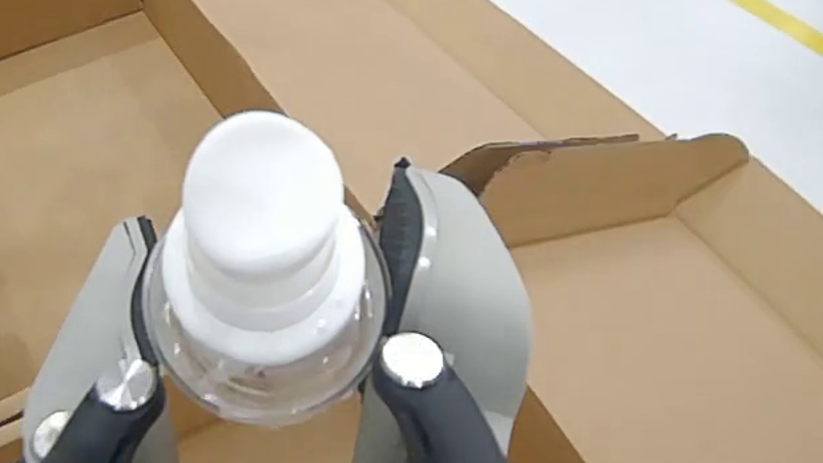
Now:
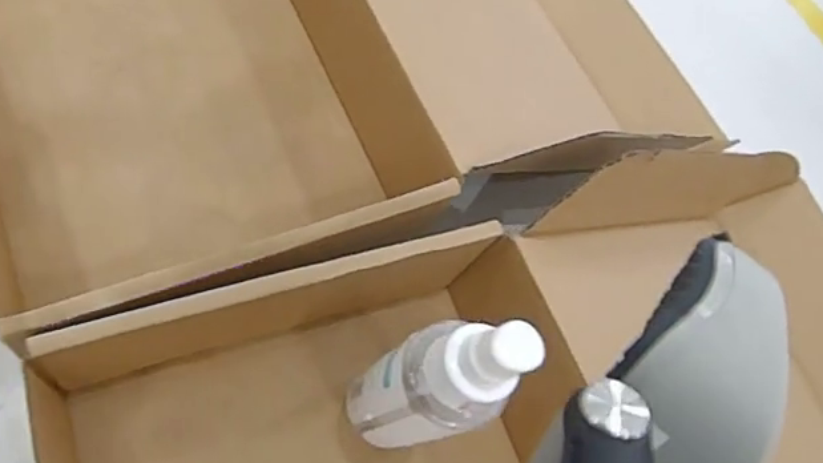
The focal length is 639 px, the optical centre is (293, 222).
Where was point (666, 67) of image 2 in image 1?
[591, 86]
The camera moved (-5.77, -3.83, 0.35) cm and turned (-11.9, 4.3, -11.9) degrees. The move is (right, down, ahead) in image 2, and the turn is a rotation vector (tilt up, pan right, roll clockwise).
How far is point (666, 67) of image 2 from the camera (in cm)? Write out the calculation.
Same point in image 1: (591, 86)
Lens distortion: too large to triangulate
Estimated depth ~ 44.7 cm
